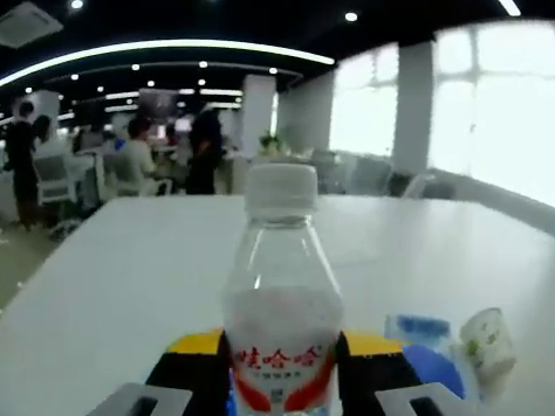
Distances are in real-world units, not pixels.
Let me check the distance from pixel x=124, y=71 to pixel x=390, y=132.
5.21 meters

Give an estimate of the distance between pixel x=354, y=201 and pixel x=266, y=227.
1.00 meters

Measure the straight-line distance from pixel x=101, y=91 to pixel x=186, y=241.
6.04 meters

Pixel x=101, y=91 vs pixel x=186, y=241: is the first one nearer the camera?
no

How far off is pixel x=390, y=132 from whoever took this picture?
3.05 meters

